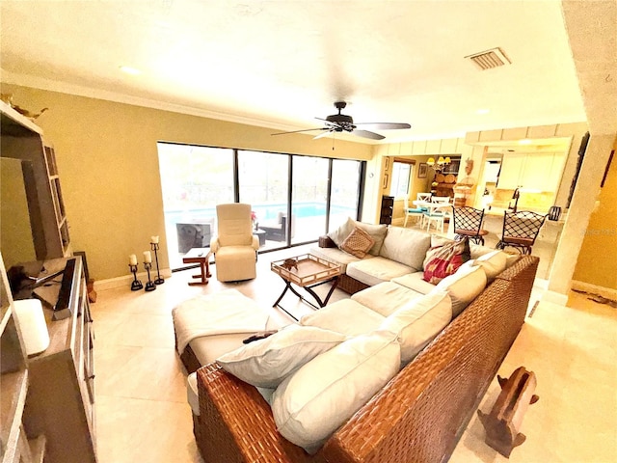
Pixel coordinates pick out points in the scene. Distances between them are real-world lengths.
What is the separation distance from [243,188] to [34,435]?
3527mm

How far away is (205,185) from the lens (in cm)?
385

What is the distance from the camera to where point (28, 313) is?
917 millimetres

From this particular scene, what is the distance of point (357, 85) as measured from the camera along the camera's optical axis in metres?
2.29

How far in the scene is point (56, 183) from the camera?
2.16m

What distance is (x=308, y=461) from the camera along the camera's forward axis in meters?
0.77

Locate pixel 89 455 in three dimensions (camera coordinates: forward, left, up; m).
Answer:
(1.12, 1.02, -1.04)

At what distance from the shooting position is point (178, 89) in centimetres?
256

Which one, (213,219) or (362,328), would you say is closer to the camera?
(362,328)

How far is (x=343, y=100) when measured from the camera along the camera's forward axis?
2.78 metres

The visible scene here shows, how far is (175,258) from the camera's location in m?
3.94

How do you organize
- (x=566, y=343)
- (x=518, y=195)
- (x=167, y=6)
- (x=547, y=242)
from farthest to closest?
(x=518, y=195), (x=547, y=242), (x=566, y=343), (x=167, y=6)

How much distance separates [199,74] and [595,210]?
500 cm

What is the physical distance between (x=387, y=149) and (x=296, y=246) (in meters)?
3.16

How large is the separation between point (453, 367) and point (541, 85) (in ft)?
8.51

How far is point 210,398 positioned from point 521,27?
243cm

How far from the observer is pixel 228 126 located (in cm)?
369

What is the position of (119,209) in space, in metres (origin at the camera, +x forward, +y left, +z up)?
(3.04, 2.39, 0.27)

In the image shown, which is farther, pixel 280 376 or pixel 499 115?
pixel 499 115

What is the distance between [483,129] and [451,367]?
436cm

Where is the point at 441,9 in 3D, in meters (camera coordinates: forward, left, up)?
(1.21, -0.66, 1.11)

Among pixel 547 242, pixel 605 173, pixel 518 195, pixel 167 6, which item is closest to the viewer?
pixel 167 6

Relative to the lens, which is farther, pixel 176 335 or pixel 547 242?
pixel 547 242
